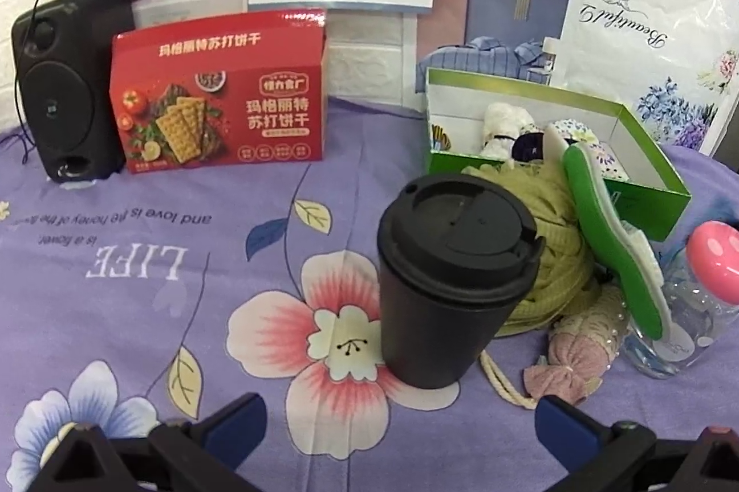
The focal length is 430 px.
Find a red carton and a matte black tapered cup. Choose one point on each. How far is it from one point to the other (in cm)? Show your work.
Red carton: at (232, 87), depth ≈ 35.3 cm
Matte black tapered cup: at (457, 244), depth ≈ 19.4 cm
Offset across the image ≈ 26.2 cm
Depth offset = 35.3 - 19.4 = 15.9 cm
Distance = sqrt(offset across the image^2 + depth offset^2) = sqrt(26.2^2 + 15.9^2) = 30.6 cm
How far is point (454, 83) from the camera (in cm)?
49.1
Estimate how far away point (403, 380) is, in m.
0.279
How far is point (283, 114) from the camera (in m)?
0.384
